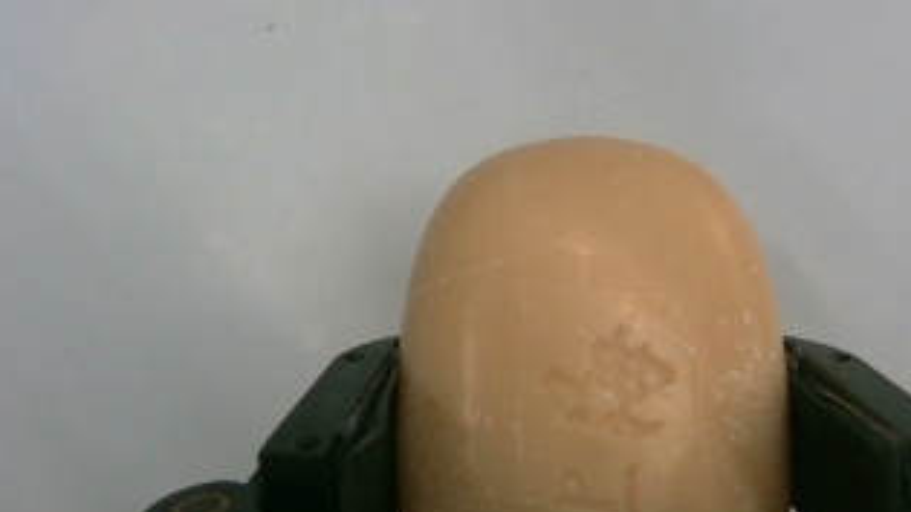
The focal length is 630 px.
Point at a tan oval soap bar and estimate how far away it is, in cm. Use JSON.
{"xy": [594, 441], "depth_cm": 7.5}
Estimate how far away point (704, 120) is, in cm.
16.3
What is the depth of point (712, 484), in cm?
7.7
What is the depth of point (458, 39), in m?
0.161
